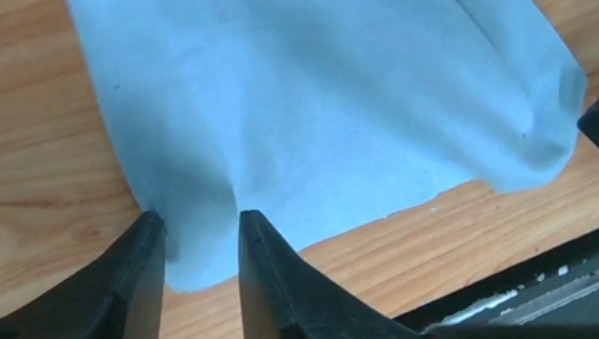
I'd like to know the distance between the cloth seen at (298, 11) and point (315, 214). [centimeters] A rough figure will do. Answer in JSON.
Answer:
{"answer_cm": 6}
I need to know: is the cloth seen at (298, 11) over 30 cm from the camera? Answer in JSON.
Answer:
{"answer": false}
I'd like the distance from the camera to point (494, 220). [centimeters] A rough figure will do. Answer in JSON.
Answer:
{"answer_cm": 21}
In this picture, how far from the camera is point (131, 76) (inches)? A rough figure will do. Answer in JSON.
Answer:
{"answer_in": 5}
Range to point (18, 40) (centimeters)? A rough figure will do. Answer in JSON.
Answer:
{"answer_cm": 11}
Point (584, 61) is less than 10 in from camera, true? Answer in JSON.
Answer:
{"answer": true}
